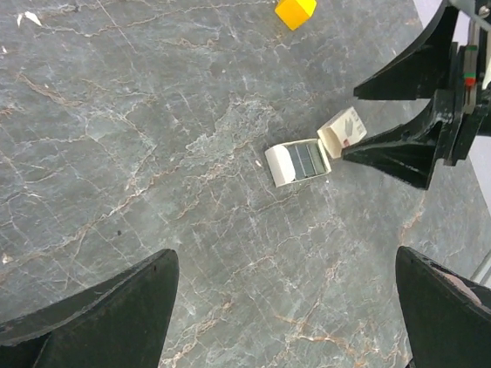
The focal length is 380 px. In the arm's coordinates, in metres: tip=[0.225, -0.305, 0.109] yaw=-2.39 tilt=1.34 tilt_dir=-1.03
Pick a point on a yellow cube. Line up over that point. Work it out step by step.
Yellow cube: at (293, 19)
Spot straight below the gripper: (170, 289)
Gap right in the picture: about 0.081 m
Gap up in the picture: about 0.255 m
Picture right, in the arm's axes = (cos(yaw), sin(yaw)) = (cos(-2.39), sin(-2.39)) = (-0.731, -0.683)
Picture up, in the arm's axes = (-sin(yaw), cos(yaw)) = (0.683, -0.731)
Move = gap right * picture right + gap up * picture up = 0.081 * (-0.731, -0.683) + 0.255 * (0.683, -0.731) = (0.115, -0.242) m
New position = tip + move = (0.225, -0.305) + (0.115, -0.242) = (0.340, -0.547) m
Length of the move = sqrt(0.115^2 + (-0.242)^2) = 0.268 m
Lined up before the move (within 0.02 m)? 0.268 >= 0.02, so no
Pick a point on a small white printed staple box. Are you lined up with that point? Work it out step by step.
Small white printed staple box: at (298, 161)
Spot straight below the gripper: (170, 289)
Gap right in the picture: about 0.086 m
Gap up in the picture: about 0.108 m
Picture right, in the arm's axes = (cos(yaw), sin(yaw)) = (cos(-2.39), sin(-2.39)) = (-0.731, -0.683)
Picture up, in the arm's axes = (-sin(yaw), cos(yaw)) = (0.683, -0.731)
Move = gap right * picture right + gap up * picture up = 0.086 * (-0.731, -0.683) + 0.108 * (0.683, -0.731) = (0.011, -0.138) m
New position = tip + move = (0.225, -0.305) + (0.011, -0.138) = (0.236, -0.443) m
Length of the move = sqrt(0.011^2 + (-0.138)^2) = 0.138 m
Lined up (within 0.02 m)? 0.138 >= 0.02, so no
